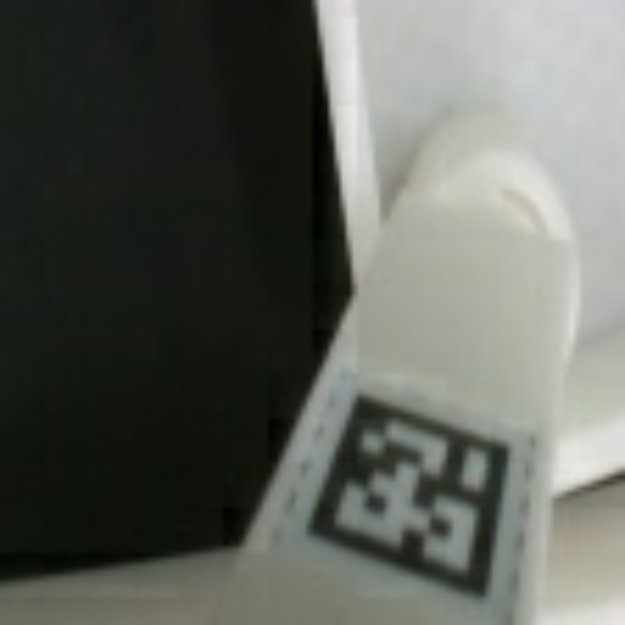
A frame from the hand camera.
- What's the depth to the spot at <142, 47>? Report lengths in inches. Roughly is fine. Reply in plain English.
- About 7 inches.
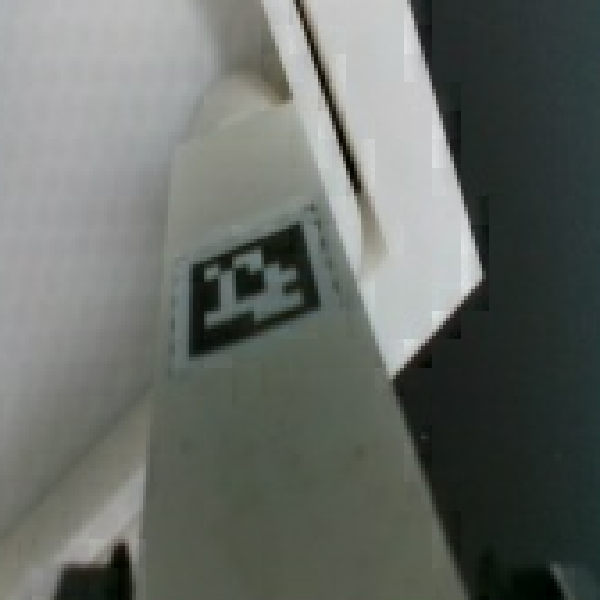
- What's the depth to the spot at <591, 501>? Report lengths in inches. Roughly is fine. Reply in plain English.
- About 9 inches.
